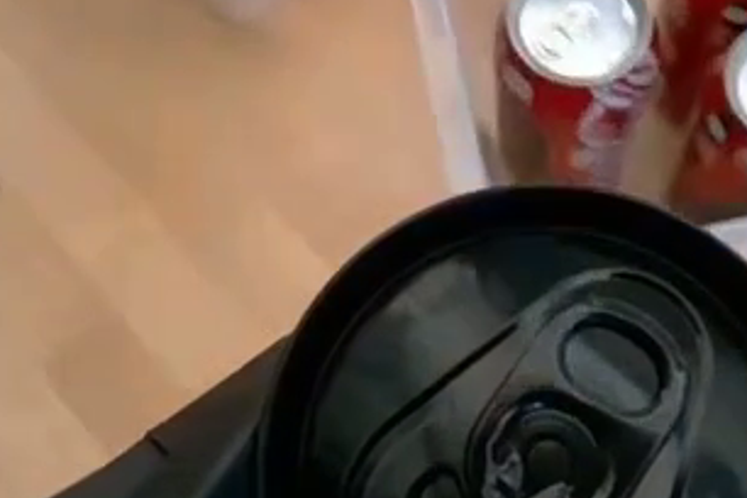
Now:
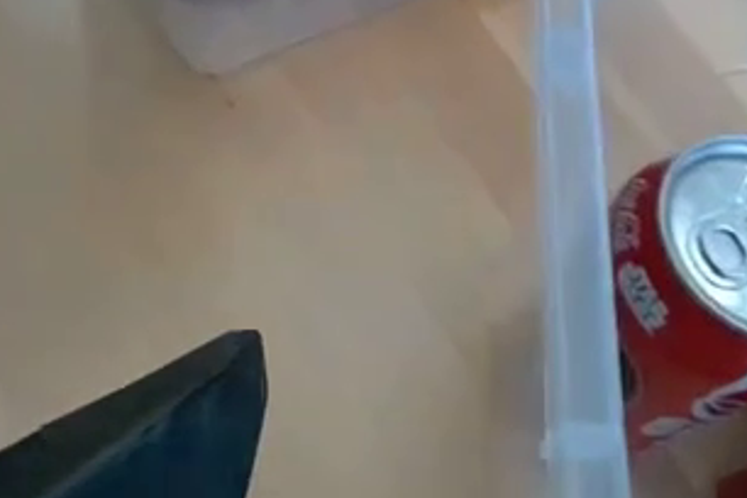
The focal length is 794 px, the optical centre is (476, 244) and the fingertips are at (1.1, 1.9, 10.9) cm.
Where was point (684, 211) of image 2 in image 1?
[528, 23]
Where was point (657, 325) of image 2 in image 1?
[530, 97]
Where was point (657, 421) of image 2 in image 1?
[575, 156]
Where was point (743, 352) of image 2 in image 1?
[582, 96]
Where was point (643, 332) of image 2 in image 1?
[525, 104]
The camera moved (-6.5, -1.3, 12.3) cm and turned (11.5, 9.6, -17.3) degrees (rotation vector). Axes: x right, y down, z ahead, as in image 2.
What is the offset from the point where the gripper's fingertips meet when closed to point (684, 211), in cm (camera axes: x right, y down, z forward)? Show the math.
Same point in image 1: (528, 23)
Lens distortion: small
Corrected for the turn = (528, 23) rotated by (-11.5, -9.6, 17.3) degrees = (434, 191)
Parallax in x = 434 − 684 = -250 px
Pixels from centre = 434 − 476 = -42 px
Depth = (focal length × move right − pixels from centre × move ahead) / parallax = (794 × (-6.5) − (-42) × 12.3) / (-250) = (-5161 − (-516.6)) / (-250) = -4644.4 / (-250) = 18.6 cm
Right of the camera = (x − centre x) × depth / focal length = (684 − 476) × 18.6 / 794 = 4.9 cm
Down from the camera = (y − centre y) × depth / focal length = (211 − 244) × 18.6 / 794 = -0.8 cm
From the fingertips = (right, down, depth) − fingertips = (4.9, -0.8, 18.6) − (1.1, 1.9, 10.9) = (3.8, -2.7, 7.7) cm
If I closed now, would that point be between the fingertips? no
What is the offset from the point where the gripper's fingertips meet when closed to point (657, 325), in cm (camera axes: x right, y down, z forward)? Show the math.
Same point in image 1: (530, 97)
Lens distortion: small
Corrected for the turn = (530, 97) rotated by (-11.5, -9.6, 17.3) degrees = (415, 258)
Parallax in x = 415 − 657 = -242 px
Pixels from centre = 415 − 476 = -61 px
Depth = (focal length × move right − pixels from centre × move ahead) / parallax = (794 × (-6.5) − (-61) × 12.3) / (-242) = (-5161 − (-750.3)) / (-242) = -4410.7 / (-242) = 18.2 cm
Right of the camera = (x − centre x) × depth / focal length = (657 − 476) × 18.2 / 794 = 4.1 cm
Down from the camera = (y − centre y) × depth / focal length = (325 − 244) × 18.2 / 794 = 1.9 cm
From the fingertips = (right, down, depth) − fingertips = (4.1, 1.9, 18.2) − (1.1, 1.9, 10.9) = (3.0, 0.0, 7.3) cm
If I closed now, would that point be between the fingertips? no
